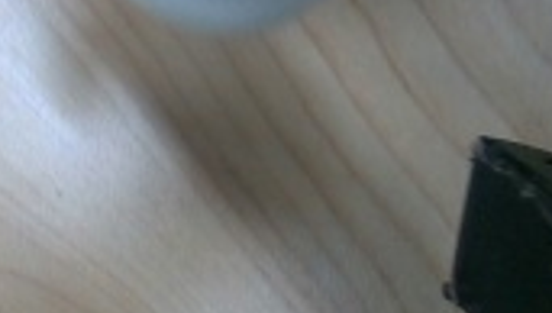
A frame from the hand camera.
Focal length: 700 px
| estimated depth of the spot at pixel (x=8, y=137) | 133 mm. |
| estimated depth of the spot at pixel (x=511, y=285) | 93 mm. |
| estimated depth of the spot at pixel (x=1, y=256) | 142 mm. |
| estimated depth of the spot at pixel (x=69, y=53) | 128 mm. |
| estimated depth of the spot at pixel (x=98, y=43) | 129 mm. |
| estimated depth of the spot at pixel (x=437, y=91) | 138 mm. |
